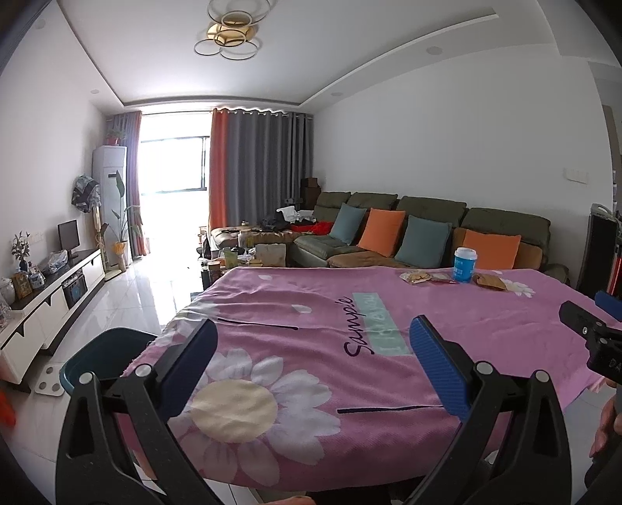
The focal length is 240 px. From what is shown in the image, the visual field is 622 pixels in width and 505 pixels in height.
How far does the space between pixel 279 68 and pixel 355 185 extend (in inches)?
72.25

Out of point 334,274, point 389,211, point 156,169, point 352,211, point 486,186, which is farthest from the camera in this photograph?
point 156,169

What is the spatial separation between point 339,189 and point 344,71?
1.708 meters

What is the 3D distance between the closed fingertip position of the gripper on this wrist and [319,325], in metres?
0.217

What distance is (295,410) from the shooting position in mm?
182

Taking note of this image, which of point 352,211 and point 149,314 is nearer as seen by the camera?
point 149,314

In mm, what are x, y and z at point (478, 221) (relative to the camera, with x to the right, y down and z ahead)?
(1219, -226, 1445)

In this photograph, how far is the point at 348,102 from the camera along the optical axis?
9.802 feet

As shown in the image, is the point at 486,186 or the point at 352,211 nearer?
the point at 486,186

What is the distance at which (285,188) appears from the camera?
13.078 feet

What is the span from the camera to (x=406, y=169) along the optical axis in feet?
7.501

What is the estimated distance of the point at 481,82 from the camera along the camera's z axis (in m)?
1.247

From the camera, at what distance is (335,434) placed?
155 mm

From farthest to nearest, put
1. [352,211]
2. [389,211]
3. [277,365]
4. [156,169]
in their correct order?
[156,169] → [352,211] → [389,211] → [277,365]

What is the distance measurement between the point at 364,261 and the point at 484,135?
4.897 ft

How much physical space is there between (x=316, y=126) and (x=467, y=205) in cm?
308.9

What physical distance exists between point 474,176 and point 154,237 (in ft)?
14.530

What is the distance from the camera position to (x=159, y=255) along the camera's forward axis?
3.284 meters

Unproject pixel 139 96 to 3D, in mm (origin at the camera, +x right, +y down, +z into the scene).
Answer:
(-2419, -2172, 2117)

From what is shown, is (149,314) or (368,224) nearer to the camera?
(149,314)

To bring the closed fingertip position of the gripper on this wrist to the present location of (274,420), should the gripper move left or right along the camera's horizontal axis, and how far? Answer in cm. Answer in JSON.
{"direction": "left", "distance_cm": 3.3}

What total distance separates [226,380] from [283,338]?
0.341 feet

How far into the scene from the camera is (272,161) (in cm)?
378.0

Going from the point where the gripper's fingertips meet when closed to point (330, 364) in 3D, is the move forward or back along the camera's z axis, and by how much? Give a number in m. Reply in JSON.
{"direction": "forward", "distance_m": 0.118}

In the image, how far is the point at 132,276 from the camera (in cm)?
237.2

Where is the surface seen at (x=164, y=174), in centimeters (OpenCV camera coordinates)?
(-246.7, -129.0, 326.7)

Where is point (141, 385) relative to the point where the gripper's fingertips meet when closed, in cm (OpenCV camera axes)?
(-5.4, 0.7, -7.8)
